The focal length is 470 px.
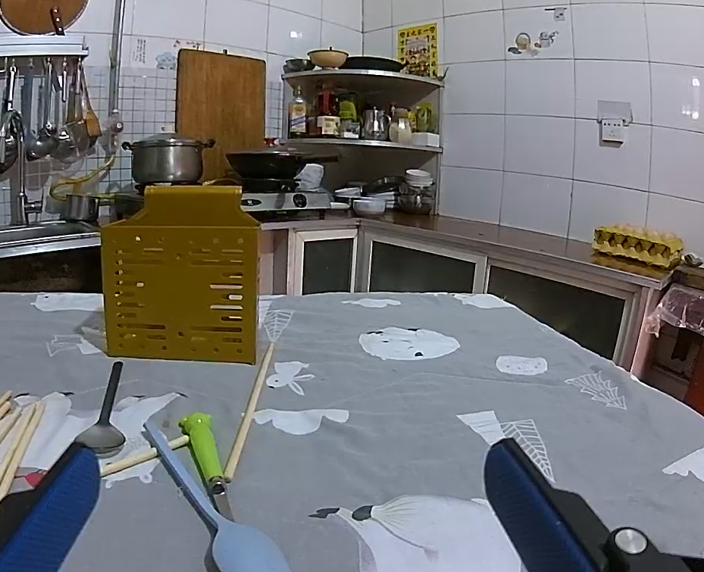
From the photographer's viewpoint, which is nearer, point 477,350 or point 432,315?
point 477,350

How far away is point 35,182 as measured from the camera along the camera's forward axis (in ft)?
4.40

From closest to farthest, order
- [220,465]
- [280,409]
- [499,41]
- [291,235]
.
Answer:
[220,465], [280,409], [291,235], [499,41]

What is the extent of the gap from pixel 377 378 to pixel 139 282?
0.786 feet

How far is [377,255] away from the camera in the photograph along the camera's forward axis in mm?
1734

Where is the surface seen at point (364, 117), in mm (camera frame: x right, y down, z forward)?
(72, -764, 2024)

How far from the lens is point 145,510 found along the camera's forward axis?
0.718 ft

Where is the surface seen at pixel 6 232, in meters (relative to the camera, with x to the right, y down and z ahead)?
(-1.067, -0.183, 1.161)

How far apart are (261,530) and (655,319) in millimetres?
1221

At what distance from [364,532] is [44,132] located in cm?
166.4

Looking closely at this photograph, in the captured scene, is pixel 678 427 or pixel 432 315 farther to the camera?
pixel 432 315

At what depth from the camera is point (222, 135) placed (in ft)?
6.12

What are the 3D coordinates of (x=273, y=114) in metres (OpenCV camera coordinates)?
(-0.349, -0.799, 2.048)

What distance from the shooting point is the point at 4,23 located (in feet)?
3.68

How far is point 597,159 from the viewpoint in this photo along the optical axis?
1603 millimetres

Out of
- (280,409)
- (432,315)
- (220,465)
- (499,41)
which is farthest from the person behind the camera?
(499,41)

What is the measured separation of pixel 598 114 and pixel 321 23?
1414mm

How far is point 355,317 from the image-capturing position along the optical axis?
1.877 feet

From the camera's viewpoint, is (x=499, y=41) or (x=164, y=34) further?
(x=499, y=41)

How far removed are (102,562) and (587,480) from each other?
298 mm

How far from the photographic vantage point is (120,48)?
57.99 inches

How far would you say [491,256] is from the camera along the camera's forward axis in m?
1.38

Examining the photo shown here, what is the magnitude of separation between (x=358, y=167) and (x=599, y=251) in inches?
52.03
